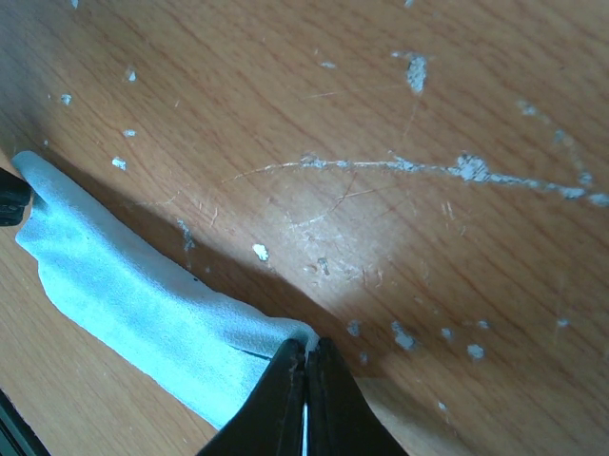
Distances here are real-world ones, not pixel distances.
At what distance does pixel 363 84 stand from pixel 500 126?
0.091 ft

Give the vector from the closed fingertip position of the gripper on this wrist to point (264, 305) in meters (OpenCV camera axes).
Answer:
(-0.012, -0.011, 0.006)

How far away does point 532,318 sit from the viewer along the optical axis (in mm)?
72

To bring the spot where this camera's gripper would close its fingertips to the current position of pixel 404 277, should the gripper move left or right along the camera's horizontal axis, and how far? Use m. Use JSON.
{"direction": "right", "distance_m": 0.021}

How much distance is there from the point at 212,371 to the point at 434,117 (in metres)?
0.09

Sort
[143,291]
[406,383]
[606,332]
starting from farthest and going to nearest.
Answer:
[143,291] > [406,383] > [606,332]

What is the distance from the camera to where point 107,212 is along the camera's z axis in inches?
4.80

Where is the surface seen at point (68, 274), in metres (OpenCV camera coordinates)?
(-0.086, 0.017, 0.134)

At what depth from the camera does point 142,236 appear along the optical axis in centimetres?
11.9

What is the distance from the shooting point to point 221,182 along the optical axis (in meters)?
0.10

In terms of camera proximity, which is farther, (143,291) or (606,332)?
(143,291)

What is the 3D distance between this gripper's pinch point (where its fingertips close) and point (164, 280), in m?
0.05

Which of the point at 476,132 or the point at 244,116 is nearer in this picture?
the point at 476,132

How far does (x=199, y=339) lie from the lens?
0.11 metres

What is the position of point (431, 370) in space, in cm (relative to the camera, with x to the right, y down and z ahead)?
(2.9, 3.3, 8.4)

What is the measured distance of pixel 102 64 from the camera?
0.11 m

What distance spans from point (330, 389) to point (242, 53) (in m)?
0.08

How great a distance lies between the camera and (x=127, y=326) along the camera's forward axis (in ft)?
0.41

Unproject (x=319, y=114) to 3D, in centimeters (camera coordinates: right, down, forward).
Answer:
(0.3, -2.5, 8.3)

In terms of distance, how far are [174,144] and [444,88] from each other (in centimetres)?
7.2

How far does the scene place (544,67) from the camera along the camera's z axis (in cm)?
6.2

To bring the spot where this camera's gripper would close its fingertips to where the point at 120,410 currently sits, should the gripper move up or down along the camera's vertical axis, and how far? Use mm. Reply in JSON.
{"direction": "down", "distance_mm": 42}

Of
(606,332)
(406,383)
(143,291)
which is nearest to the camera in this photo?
(606,332)

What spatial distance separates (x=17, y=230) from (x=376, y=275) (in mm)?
154

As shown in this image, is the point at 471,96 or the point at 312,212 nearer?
the point at 471,96

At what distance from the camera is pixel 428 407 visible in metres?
0.09
